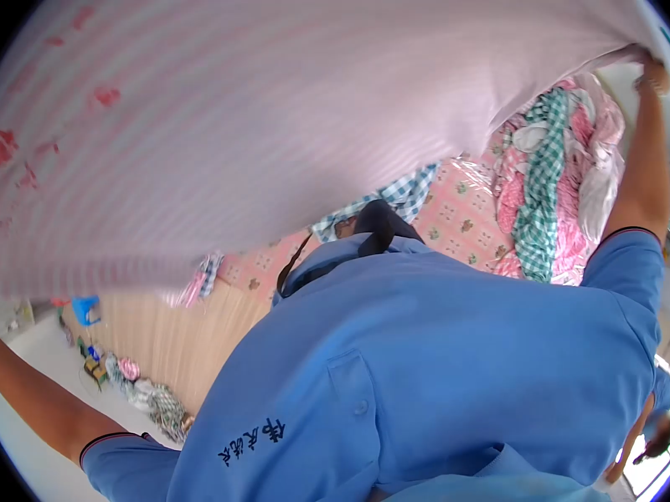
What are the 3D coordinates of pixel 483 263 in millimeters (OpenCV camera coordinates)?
(854, 74, 1301)

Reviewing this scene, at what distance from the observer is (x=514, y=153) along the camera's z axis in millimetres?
1096

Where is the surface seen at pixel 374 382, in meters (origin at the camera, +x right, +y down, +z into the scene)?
(0.027, 0.093, 0.162)

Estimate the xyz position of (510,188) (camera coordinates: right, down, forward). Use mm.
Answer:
(955, -346, 1132)

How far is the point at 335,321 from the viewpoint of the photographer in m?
0.21

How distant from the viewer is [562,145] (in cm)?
84.8

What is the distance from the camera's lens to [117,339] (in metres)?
1.80

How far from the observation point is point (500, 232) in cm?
123.3

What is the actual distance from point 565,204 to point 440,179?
785 millimetres

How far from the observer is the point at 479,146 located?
0.67 m

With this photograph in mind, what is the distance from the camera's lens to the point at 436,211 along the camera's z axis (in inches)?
49.47

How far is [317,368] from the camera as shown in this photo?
0.18m

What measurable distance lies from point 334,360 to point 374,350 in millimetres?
31

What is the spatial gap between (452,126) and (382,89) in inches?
12.50

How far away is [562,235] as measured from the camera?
1.11m
